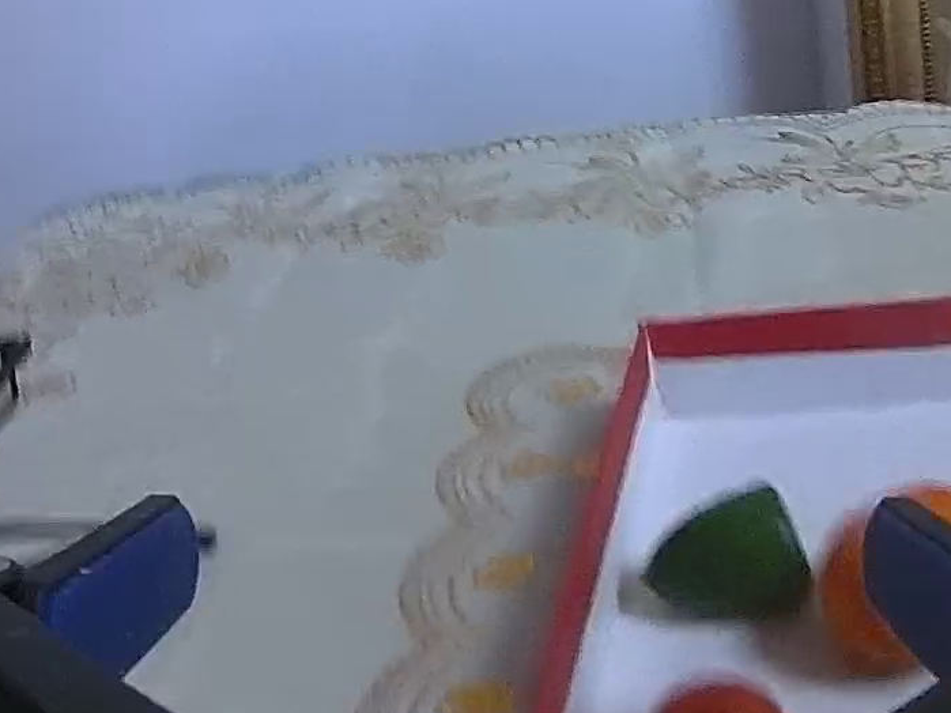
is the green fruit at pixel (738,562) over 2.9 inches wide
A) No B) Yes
A)
